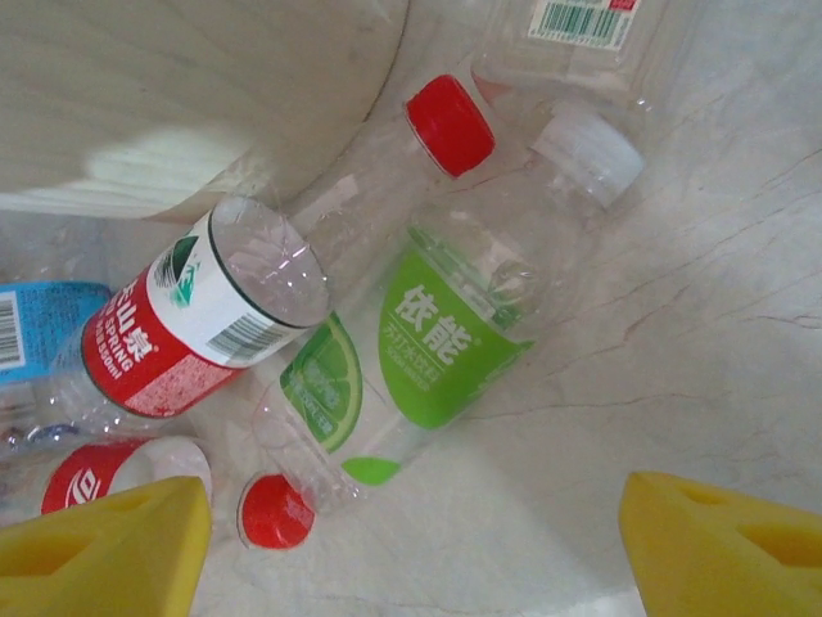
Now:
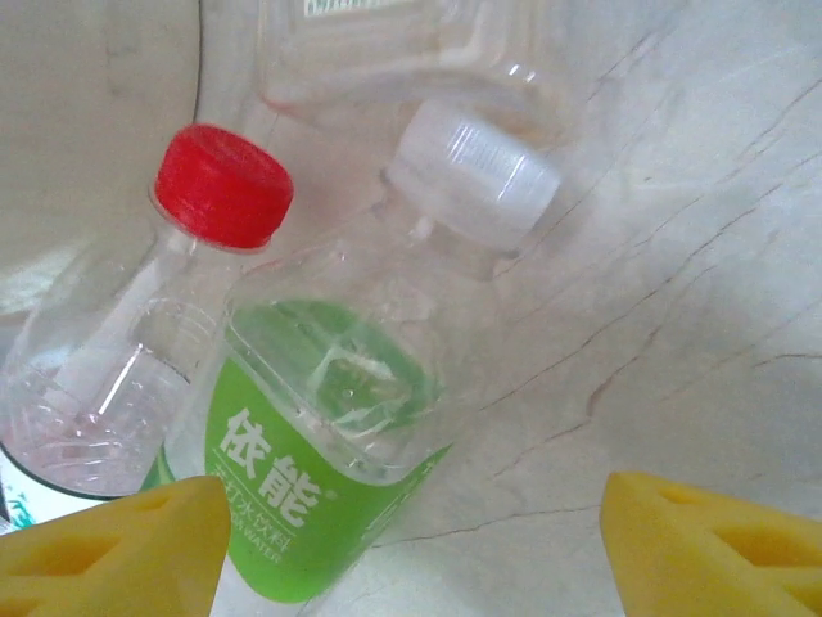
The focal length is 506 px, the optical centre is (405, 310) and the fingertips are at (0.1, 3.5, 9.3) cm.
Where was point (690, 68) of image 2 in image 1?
[743, 124]
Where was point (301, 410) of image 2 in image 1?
[465, 285]
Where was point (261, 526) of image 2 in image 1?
[419, 364]
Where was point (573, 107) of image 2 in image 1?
[663, 131]
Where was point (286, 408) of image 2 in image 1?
[454, 283]
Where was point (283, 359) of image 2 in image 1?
[459, 249]
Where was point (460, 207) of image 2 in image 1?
[584, 171]
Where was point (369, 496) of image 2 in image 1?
[497, 349]
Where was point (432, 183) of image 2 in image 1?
[569, 153]
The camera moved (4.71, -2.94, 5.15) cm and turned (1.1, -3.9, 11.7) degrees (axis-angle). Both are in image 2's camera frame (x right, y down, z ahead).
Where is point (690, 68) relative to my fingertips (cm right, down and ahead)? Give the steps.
Match in image 1: (743, 124)
Lens distortion: small
Without the rotation = (743, 124) rotated by (-1.1, 3.9, -11.7) degrees = (745, 56)
Parallax in x = 745 − 690 = 55 px
Pixels from centre = 745 − 405 = 340 px
Depth = (focal length × move right − pixels from centre × move ahead) / parallax = (506 × 4.71 − 340 × 5.15) / 55 = (2383.26 − 1751) / 55 = 632.26 / 55 = 11.5 cm
Right of the camera ≈ 6.6 cm
Down from the camera ≈ -5.6 cm
Offset = (right, down, depth) − fingertips = (6.6, -5.6, 11.5) − (0.1, 3.5, 9.3) = (6.5, -9.1, 2.2) cm
Between the fingers? no
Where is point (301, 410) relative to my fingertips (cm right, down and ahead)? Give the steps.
Match in image 1: (465, 285)
Lens distortion: small
Without the rotation = (465, 285) rotated by (-1.1, 3.9, -11.7) degrees = (495, 279)
Parallax in x = 495 − 301 = 194 px
Pixels from centre = 495 − 405 = 90 px
Depth = (focal length × move right − pixels from centre × move ahead) / parallax = (506 × 4.71 − 90 × 5.15) / 194 = (2383.26 − 463.5) / 194 = 1919.76 / 194 = 9.9 cm
Right of the camera = (x − centre x) × depth / focal length = (301 − 405) × 9.9 / 506 = -2.0 cm
Down from the camera = (y − centre y) × depth / focal length = (410 − 310) × 9.9 / 506 = 2.0 cm
Offset = (right, down, depth) − fingertips = (-2.0, 2.0, 9.9) − (0.1, 3.5, 9.3) = (-2.1, -1.5, 0.6) cm
Between the fingers? maybe
